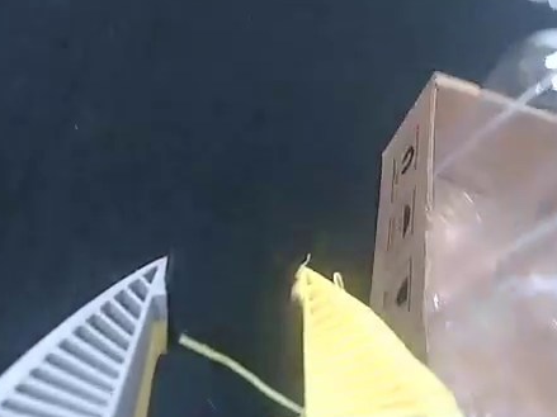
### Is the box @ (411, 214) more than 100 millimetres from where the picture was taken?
Yes

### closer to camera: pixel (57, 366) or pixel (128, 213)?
Pixel (57, 366)

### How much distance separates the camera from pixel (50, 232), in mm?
210 millimetres

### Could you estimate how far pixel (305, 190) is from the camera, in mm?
256 millimetres

